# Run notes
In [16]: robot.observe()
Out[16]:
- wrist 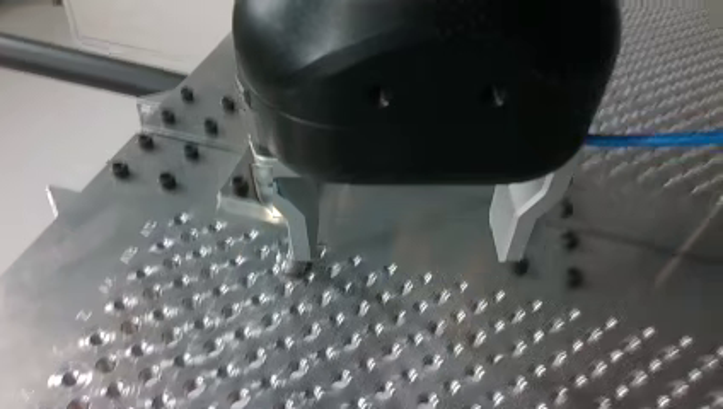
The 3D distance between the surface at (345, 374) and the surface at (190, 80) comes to twenty-six centimetres.
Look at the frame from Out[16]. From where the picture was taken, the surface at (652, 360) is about twenty-seven centimetres away.
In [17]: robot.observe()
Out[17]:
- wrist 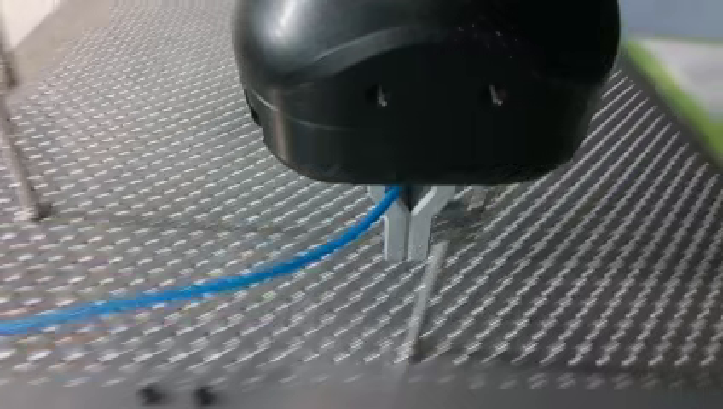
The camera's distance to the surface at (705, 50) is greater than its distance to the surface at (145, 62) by twenty-five centimetres.
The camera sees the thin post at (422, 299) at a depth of thirty-one centimetres.
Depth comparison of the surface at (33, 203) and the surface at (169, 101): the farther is the surface at (169, 101).
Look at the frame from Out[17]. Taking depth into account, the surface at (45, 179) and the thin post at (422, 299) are thirty-three centimetres apart.
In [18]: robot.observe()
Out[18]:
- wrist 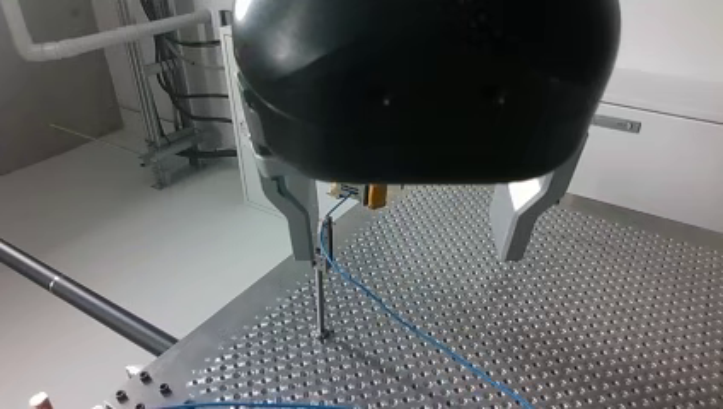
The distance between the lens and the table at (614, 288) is seventy centimetres.
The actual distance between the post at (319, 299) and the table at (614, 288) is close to forty centimetres.
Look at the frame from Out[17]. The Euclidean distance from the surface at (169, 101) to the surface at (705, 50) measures eighty-three centimetres.
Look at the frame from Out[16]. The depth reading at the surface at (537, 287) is twenty-nine centimetres.
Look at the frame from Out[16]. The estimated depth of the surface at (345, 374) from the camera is twenty-four centimetres.
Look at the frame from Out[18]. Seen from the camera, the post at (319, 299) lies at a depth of fifty-eight centimetres.
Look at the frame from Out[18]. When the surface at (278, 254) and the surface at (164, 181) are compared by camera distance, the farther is the surface at (164, 181).
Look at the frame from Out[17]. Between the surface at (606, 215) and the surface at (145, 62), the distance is fifty-two centimetres.
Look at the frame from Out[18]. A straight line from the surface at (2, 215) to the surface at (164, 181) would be sixty-three centimetres long.
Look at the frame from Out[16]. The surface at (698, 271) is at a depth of thirty-two centimetres.
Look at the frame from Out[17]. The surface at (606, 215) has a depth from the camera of forty-seven centimetres.
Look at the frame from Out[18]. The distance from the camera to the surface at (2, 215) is two hundred ten centimetres.
